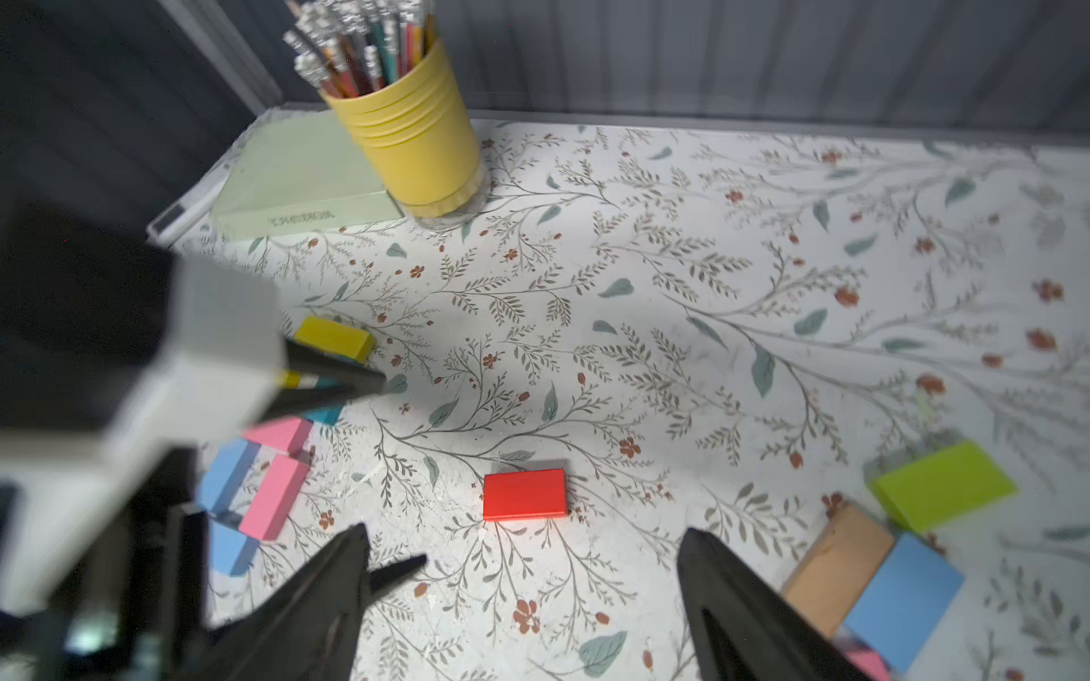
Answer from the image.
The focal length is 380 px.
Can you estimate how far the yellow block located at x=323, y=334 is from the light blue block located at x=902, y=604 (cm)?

47.0 cm

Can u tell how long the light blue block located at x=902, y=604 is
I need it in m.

0.060 m

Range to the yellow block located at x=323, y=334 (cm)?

39.2 cm

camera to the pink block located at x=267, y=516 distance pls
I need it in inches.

12.4 in

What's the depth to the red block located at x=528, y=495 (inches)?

10.8 in

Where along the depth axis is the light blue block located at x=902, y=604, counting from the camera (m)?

0.201 m

